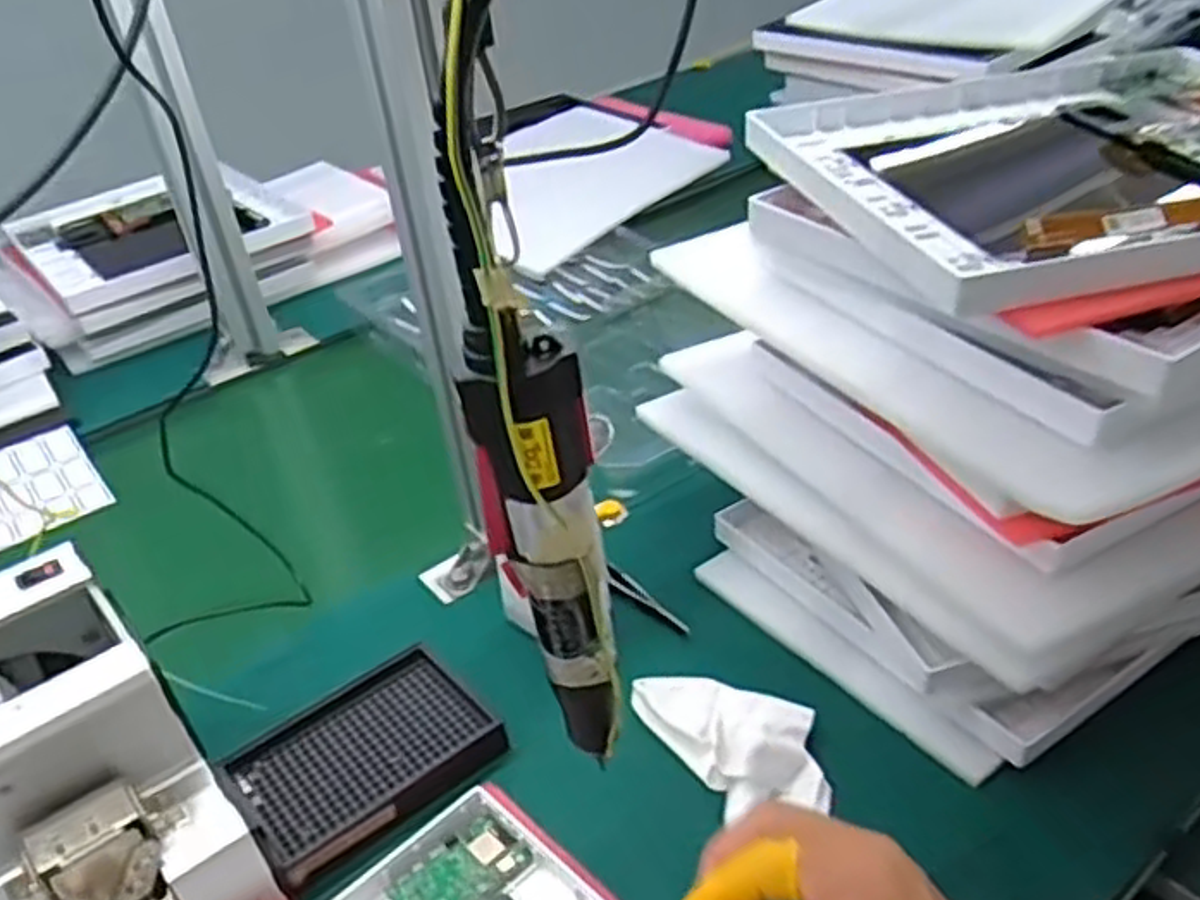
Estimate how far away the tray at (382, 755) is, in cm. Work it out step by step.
Opposite edges: (251, 830), (467, 690)
True size: about 14.4 cm
Apparent size = sqrt((467 - 251)^2 + (830 - 690)^2) = 257 px
Focal length: about 980 px
Depth = focal length * true size / apparent size = 980 * 14.4 / 257 = 54.9 cm
